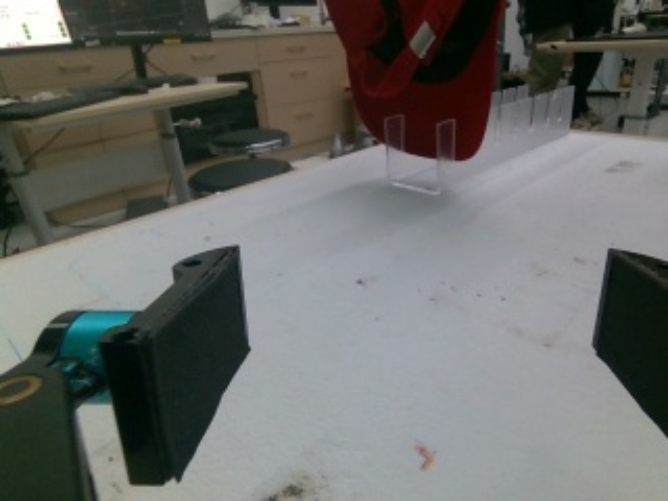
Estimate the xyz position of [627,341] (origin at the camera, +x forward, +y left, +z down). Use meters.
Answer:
(0.085, -0.059, 0.018)

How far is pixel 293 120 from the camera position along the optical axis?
10.041 feet

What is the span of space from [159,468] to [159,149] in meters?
2.10

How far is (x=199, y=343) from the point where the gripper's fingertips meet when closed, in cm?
5.5

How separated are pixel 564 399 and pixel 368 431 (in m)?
0.09

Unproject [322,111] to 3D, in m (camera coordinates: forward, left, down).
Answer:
(3.185, 0.072, -0.970)

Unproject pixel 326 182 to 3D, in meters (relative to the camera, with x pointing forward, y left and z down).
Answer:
(0.494, 0.007, -0.073)

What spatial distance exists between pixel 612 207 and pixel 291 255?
27.1 centimetres

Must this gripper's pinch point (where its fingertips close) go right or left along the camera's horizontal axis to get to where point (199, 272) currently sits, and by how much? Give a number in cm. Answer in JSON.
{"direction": "left", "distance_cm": 4.5}

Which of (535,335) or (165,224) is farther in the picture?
(165,224)

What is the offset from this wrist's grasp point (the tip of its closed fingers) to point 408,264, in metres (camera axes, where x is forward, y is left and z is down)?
(0.196, -0.031, 0.002)

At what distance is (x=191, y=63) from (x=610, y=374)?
9.056ft

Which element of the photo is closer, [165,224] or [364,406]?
[364,406]

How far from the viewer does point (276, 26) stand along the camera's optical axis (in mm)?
2914

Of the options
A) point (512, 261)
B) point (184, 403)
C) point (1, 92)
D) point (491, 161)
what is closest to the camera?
point (184, 403)

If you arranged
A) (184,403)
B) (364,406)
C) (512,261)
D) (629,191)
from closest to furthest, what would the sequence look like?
1. (184,403)
2. (364,406)
3. (512,261)
4. (629,191)

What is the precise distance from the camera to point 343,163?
0.56 metres

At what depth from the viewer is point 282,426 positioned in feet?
0.63

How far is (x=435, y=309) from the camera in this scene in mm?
255

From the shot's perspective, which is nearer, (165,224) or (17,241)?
(165,224)

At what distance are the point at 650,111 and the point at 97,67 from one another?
8.414ft

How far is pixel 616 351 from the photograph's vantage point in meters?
0.09

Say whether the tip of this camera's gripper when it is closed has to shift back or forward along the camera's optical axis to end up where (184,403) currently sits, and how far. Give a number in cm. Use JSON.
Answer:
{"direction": "back", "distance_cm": 4.0}

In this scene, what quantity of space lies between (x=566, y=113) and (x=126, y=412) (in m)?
0.63

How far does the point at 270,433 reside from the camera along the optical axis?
7.45 inches

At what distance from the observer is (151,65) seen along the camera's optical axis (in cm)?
244.1

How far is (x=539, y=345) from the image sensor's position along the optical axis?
0.22 meters
